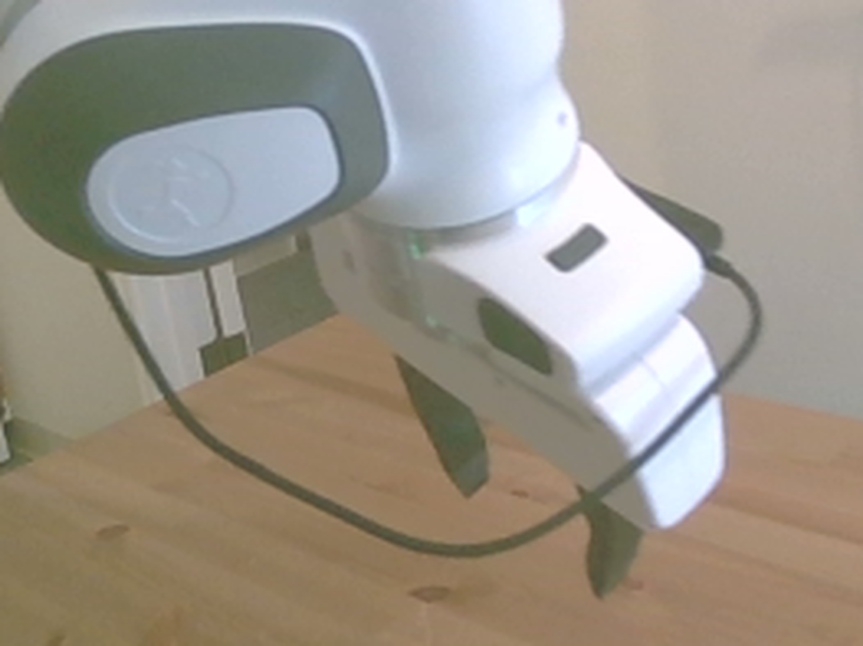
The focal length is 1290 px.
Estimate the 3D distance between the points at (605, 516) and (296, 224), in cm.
19.4
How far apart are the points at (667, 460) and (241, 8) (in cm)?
20.7
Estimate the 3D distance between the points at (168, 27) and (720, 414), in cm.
22.9
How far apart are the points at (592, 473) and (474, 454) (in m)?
0.137
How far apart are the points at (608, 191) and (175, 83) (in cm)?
15.9
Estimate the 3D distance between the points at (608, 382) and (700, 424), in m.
0.045
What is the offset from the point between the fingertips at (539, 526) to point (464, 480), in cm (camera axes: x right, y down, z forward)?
-3.5, -1.7, 1.5
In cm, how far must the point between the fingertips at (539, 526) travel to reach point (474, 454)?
4.5
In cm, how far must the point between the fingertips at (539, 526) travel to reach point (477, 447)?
4.6
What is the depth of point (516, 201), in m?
0.423
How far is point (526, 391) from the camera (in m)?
0.475
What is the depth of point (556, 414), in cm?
46.7
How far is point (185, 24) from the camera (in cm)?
35.4
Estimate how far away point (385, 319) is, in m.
0.538
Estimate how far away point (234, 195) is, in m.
0.370
